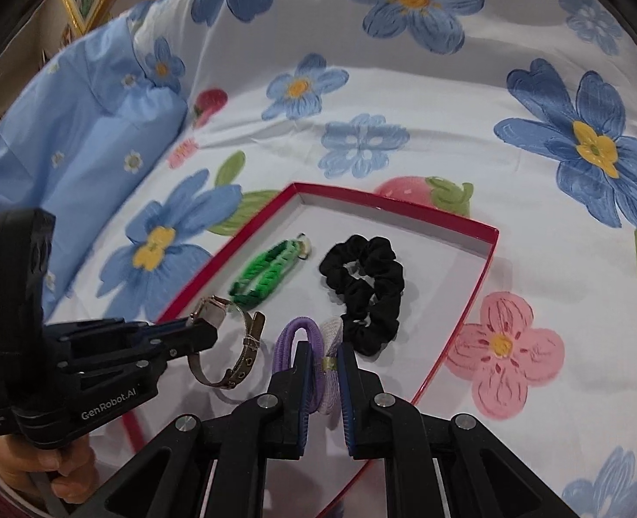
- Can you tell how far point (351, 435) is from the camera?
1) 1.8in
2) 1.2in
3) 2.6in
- 3
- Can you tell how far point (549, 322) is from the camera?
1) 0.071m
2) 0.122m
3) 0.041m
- 2
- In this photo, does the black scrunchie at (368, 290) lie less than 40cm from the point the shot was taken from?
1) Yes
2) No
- 1
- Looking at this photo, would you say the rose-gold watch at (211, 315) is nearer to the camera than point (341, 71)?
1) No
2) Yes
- 2
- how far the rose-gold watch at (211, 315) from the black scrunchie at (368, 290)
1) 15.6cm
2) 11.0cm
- 2
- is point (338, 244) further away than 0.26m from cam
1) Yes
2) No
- 2
